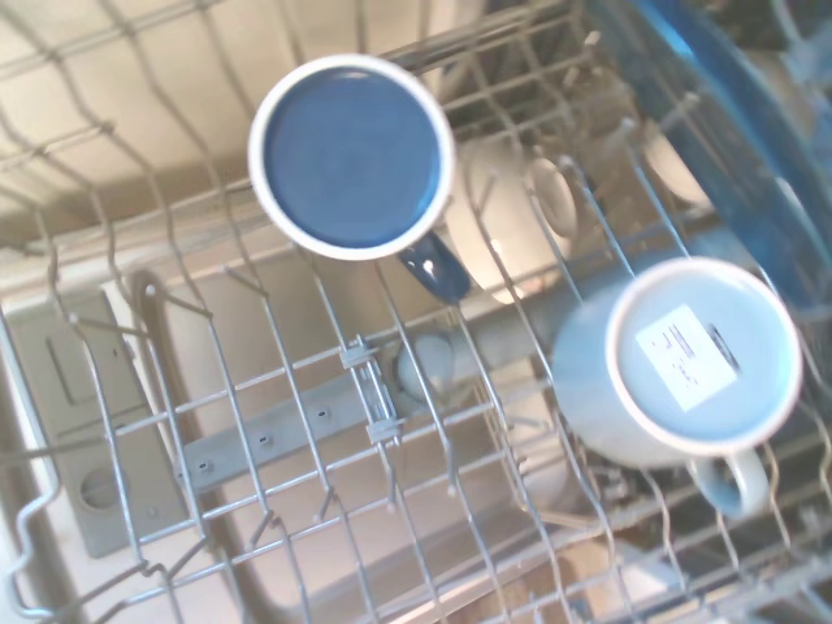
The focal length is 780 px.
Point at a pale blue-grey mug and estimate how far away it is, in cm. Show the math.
Position in the image: (683, 360)
Edges: (573, 314), (786, 417)
Apparent span = √((786 − 573)² + (417 − 314)²) = 237 px
Actual span ≈ 10.1 cm
Distance = focal length × actual span ÷ apparent span = 780 × 10.1 ÷ 237 = 33.2 cm
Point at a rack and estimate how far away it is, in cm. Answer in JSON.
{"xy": [312, 429], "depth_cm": 44.2}
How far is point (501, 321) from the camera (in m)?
0.425
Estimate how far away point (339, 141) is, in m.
0.332
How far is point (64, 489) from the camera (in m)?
0.599
